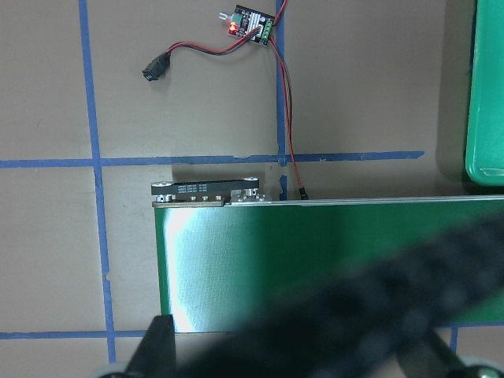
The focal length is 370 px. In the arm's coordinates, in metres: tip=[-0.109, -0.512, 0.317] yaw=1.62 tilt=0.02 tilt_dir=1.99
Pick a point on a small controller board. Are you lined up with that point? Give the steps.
Small controller board: pixel (246, 19)
Spot straight below the gripper: (261, 217)
Offset right in the image: about -0.013 m
Offset up in the image: about 0.235 m
Image right, in the arm's axes = (cos(yaw), sin(yaw)) = (cos(1.62), sin(1.62)) = (-0.049, 0.999)
Image up, in the arm's axes = (-sin(yaw), cos(yaw)) = (-0.999, -0.049)
Move = offset right * image right + offset up * image up = -0.013 * (-0.049, 0.999) + 0.235 * (-0.999, -0.049) = (-0.234, -0.025) m
New position = tip + move = (-0.109, -0.512) + (-0.234, -0.025) = (-0.343, -0.537) m
Distance to move = sqrt((-0.234)^2 + (-0.025)^2) = 0.235 m
Lined up (within 0.02 m)? 0.235 >= 0.02, so no
